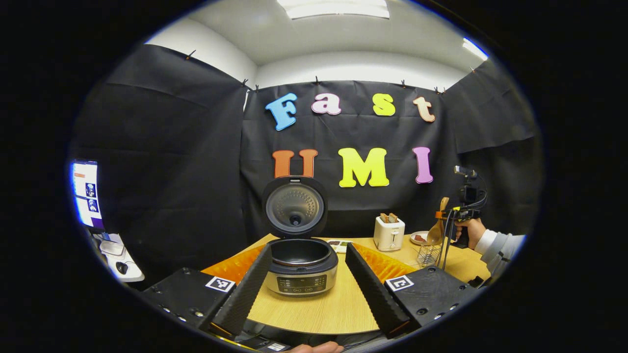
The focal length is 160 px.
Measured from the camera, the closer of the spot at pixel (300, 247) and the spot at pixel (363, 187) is the spot at pixel (300, 247).
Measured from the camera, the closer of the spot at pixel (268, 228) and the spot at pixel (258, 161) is the spot at pixel (268, 228).
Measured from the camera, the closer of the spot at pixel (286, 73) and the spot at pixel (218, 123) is the spot at pixel (218, 123).
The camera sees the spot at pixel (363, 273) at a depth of 8.8 centimeters.
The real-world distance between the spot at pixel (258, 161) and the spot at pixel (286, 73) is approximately 126.6 centimeters.
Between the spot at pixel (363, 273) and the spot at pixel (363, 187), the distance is 89.7 centimeters.
